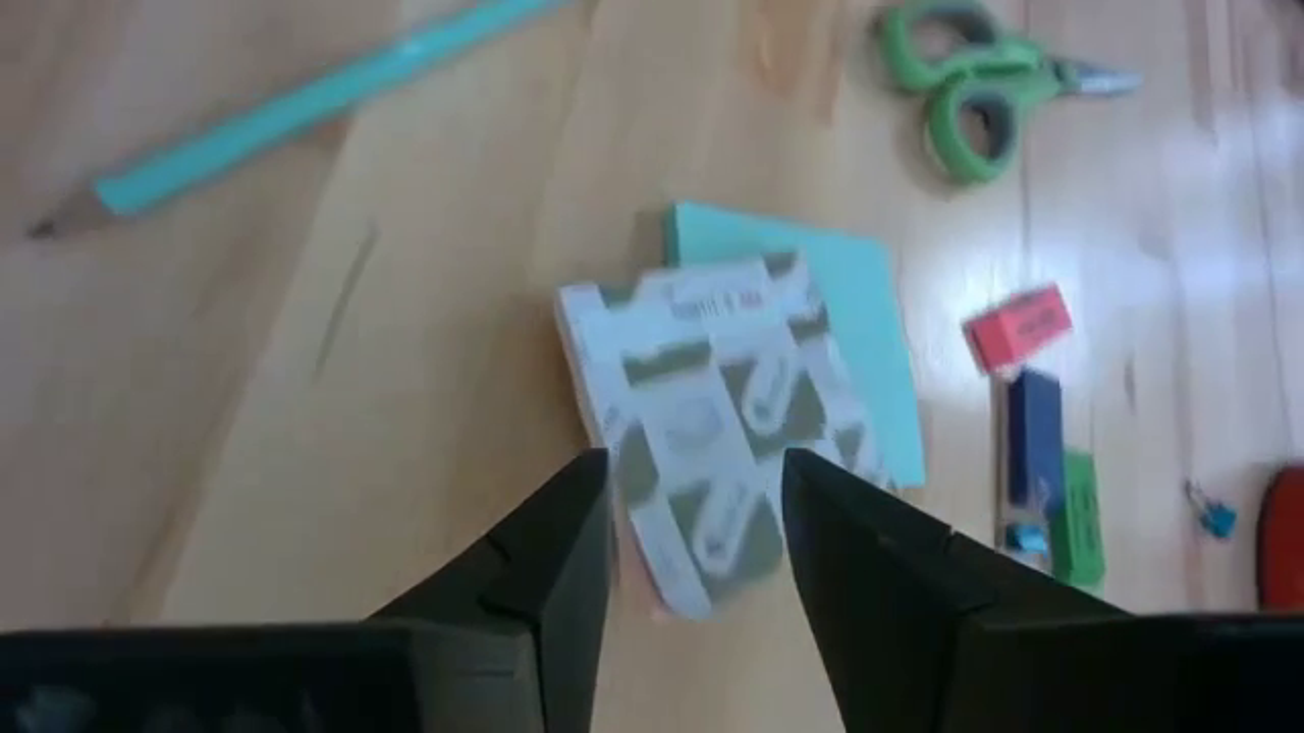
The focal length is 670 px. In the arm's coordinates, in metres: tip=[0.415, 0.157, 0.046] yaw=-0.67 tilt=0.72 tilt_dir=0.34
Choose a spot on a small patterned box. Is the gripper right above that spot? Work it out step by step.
Small patterned box: at (710, 416)
Spot straight below the gripper: (622, 485)
Offset right in the image: about 0.023 m
Offset up in the image: about 0.017 m
Image right, in the arm's axes = (cos(yaw), sin(yaw)) = (cos(-0.67), sin(-0.67)) = (0.784, -0.621)
Image up, in the arm's axes = (-sin(yaw), cos(yaw)) = (0.621, 0.784)
Move = offset right * image right + offset up * image up = 0.023 * (0.784, -0.621) + 0.017 * (0.621, 0.784) = (0.029, -0.001) m
New position = tip + move = (0.415, 0.157) + (0.029, -0.001) = (0.444, 0.156) m
Distance to move = sqrt(0.029^2 + (-0.001)^2) = 0.029 m
Lined up (within 0.02 m)? 0.029 >= 0.02, so no
